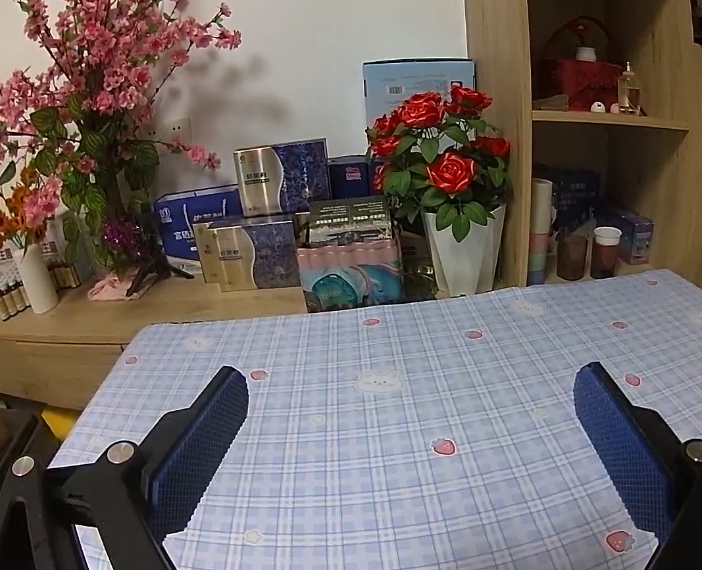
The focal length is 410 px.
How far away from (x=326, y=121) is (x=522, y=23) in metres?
0.568

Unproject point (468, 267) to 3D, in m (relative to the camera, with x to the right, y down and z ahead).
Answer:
(0.232, -0.034, 0.778)

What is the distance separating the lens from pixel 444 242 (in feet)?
2.519

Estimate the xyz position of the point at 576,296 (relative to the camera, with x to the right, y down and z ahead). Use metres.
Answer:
(0.439, 0.030, 0.708)

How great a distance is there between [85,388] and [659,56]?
65.28 inches

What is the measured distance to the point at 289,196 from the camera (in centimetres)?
91.0

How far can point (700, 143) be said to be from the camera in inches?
23.75

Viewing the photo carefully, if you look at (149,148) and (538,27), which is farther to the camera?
(149,148)

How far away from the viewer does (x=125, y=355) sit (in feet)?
2.263

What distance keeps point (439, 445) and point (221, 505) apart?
0.863ft

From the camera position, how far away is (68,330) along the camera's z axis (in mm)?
865

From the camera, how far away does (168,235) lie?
1.033 meters

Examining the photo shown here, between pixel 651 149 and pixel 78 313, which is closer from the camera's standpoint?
pixel 651 149

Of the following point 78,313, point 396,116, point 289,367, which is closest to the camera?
point 289,367

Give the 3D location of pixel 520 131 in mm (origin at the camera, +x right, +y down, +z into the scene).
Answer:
(302, -278, 650)

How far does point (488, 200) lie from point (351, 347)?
378 mm

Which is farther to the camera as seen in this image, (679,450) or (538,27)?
(538,27)

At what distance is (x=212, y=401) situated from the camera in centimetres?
9.7

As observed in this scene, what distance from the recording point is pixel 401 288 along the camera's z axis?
784mm

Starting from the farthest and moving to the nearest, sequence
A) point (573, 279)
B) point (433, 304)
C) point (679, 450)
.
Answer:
point (573, 279) → point (433, 304) → point (679, 450)

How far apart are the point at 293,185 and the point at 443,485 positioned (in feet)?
2.322

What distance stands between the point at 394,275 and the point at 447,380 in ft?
0.888

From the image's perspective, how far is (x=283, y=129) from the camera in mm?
1003
